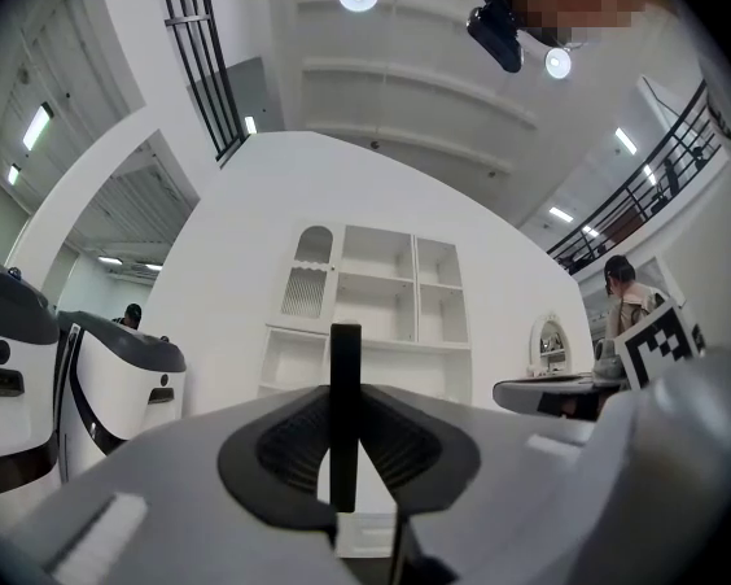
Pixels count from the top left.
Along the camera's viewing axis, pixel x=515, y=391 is 0.155 m out.
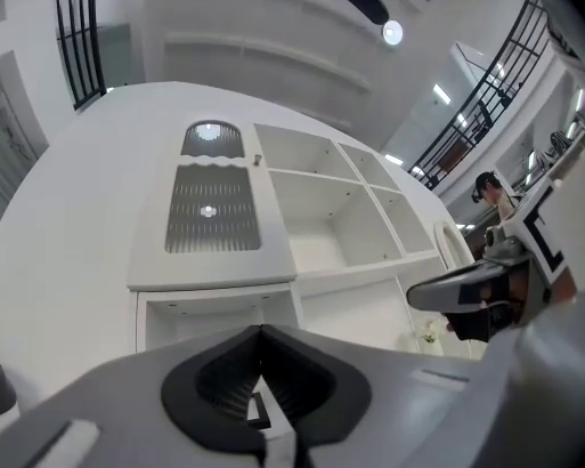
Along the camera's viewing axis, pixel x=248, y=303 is 0.363 m out.
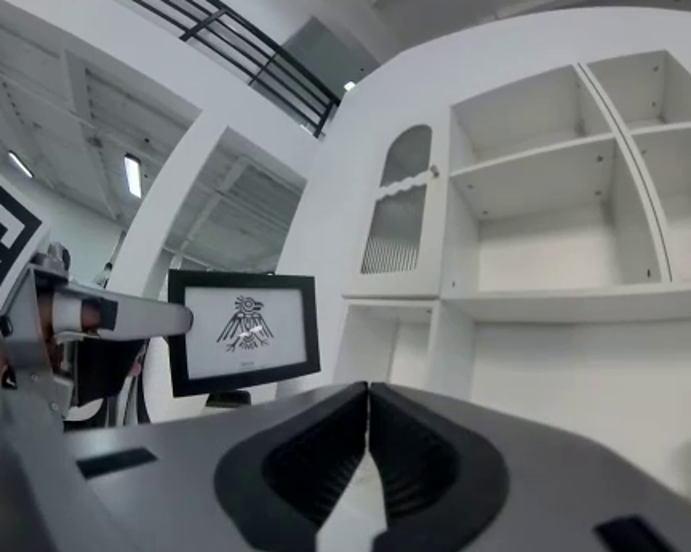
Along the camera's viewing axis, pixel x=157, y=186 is 1.235 m out.
